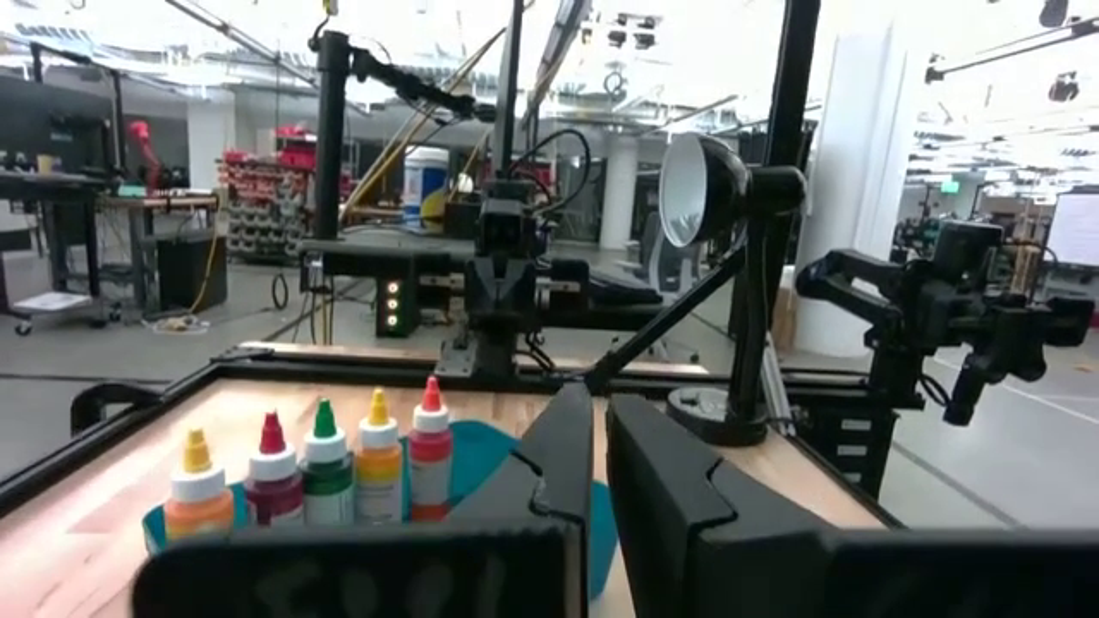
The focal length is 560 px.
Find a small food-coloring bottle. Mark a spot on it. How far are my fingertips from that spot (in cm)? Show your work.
Where the fingertips would meet: at (605, 412), depth: about 11.0 cm
Small food-coloring bottle: at (272, 486), depth: about 35.1 cm
Ahead = object depth - fingertip depth = 35.1 - 11.0 = 24.1 cm
Right of the fingertips: about -19.0 cm
Down from the fingertips: about 9.0 cm
Distance = sqrt(ahead^2 + right^2 + down^2) = sqrt(24.1^2 + (-19.0)^2 + 9.0^2) = 32.0 cm
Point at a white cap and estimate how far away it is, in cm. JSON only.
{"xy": [196, 486], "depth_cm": 31.7}
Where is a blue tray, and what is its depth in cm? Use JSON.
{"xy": [483, 443], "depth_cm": 51.4}
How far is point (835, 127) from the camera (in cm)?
377.7
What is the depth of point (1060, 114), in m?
4.28
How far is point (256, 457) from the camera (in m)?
0.35
